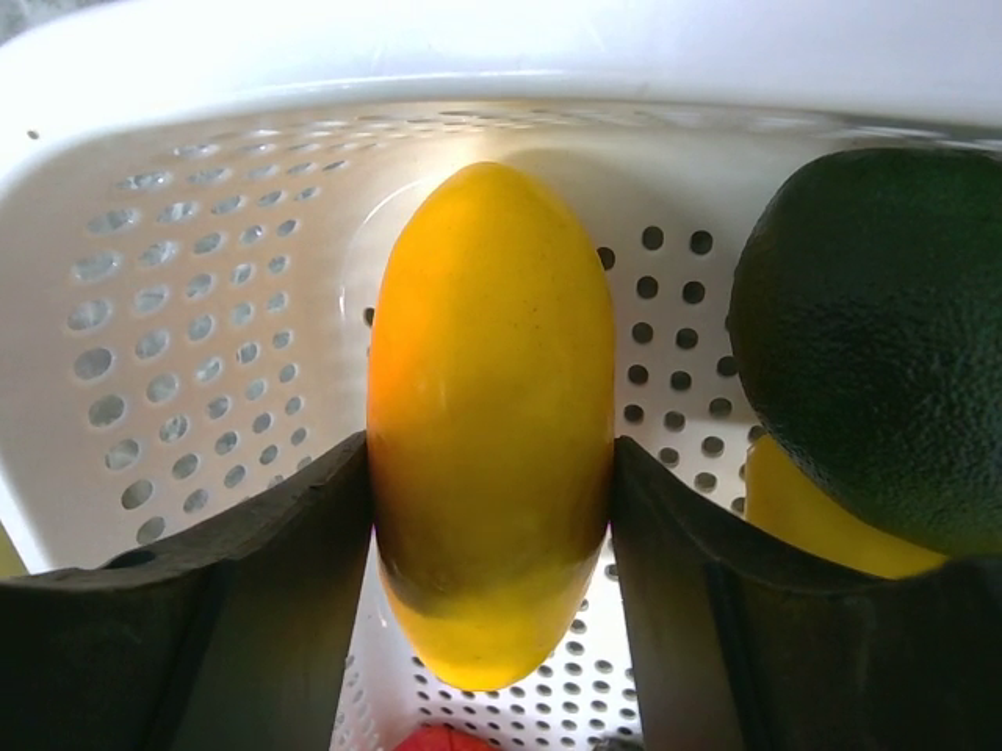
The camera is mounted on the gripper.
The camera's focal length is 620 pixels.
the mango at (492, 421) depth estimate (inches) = 4.2
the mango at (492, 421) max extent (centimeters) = 11.4
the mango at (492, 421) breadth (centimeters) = 4.8
